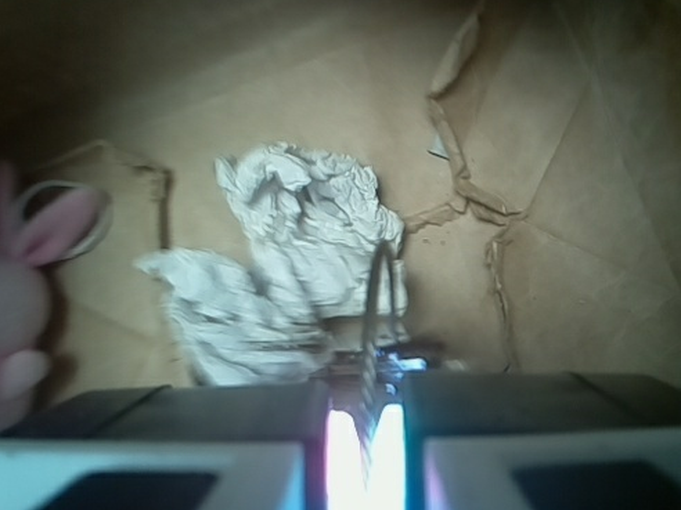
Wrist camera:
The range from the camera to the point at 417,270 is 0.149m.
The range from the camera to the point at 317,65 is 0.155m.
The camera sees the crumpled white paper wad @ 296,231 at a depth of 0.141m.
